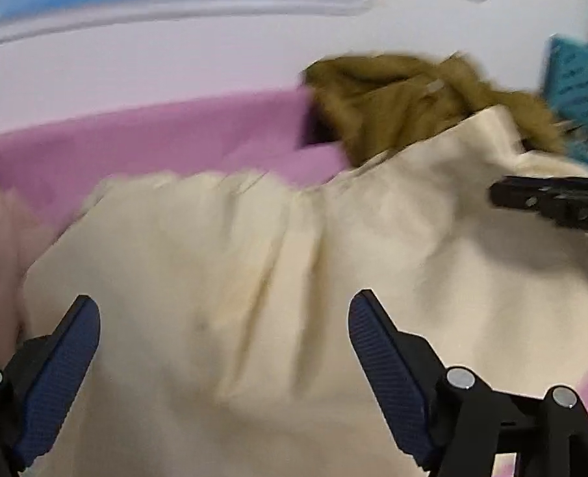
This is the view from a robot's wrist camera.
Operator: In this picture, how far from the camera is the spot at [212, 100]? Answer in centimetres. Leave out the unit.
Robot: 40.8
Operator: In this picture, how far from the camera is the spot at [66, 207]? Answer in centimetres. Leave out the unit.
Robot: 35.6
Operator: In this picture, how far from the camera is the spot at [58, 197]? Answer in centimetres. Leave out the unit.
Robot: 34.9
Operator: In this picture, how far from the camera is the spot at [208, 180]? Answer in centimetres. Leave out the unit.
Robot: 25.6
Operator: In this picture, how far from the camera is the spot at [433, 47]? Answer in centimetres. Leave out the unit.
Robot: 53.6
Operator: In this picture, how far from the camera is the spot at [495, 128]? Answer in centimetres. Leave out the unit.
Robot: 36.1
